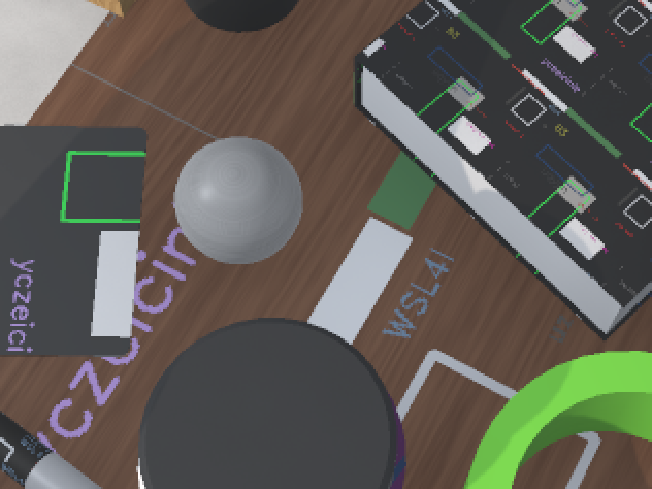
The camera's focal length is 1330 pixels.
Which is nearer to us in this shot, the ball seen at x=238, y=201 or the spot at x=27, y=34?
The ball seen at x=238, y=201.
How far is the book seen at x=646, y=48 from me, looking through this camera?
Around 0.453 m.
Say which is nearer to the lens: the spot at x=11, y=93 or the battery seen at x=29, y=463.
The battery seen at x=29, y=463.
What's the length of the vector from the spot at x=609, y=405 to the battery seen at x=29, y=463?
Around 0.183 m.
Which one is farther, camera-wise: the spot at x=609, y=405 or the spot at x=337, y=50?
The spot at x=337, y=50.
